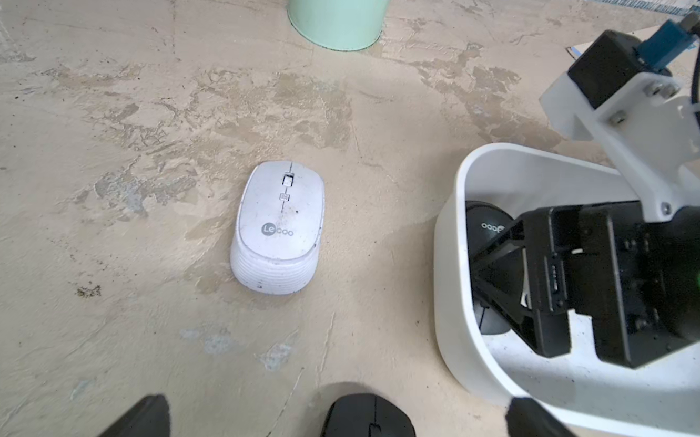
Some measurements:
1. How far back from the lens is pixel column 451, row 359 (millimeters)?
215 mm.
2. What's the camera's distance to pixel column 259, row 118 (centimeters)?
30.0 cm.
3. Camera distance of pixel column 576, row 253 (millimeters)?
175 mm.
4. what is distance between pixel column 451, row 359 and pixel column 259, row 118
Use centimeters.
22.8 cm.
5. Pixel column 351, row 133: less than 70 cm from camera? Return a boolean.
True
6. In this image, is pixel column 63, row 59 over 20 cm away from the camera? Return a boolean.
True
